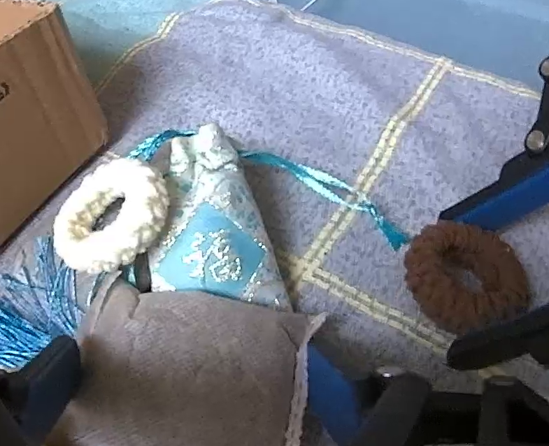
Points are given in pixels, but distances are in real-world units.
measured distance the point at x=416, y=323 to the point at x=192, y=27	21.0 cm.
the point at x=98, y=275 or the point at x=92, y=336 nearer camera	The point at x=92, y=336.
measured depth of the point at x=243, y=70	26.1 cm.
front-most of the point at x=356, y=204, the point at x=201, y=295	The point at x=201, y=295.
